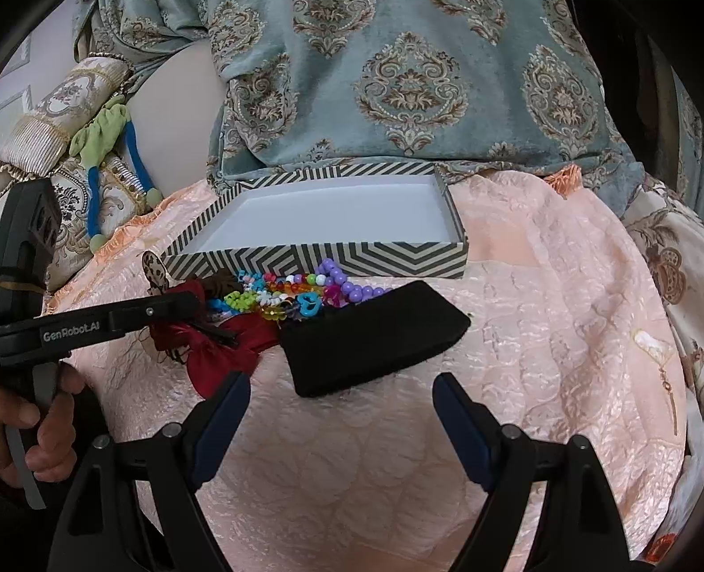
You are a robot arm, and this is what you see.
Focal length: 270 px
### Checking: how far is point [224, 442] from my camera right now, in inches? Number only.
3.0

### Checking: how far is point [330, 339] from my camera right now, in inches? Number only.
6.1

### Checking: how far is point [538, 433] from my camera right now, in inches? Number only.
4.2

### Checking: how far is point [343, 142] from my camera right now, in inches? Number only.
18.1

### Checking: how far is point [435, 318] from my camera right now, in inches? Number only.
6.1

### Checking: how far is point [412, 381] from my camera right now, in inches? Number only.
6.0

